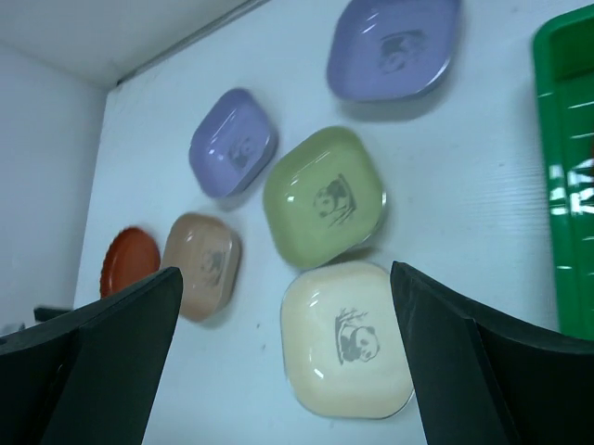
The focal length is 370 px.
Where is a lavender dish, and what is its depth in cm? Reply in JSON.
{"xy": [234, 141], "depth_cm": 54.7}
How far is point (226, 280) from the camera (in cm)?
47.4
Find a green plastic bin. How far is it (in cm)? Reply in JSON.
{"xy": [563, 42], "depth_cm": 27.3}
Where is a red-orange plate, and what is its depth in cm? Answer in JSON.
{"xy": [133, 259], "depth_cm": 65.6}
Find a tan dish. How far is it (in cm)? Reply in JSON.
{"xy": [202, 247], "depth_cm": 54.6}
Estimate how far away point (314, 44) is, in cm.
49.0
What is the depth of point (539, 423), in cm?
6.1
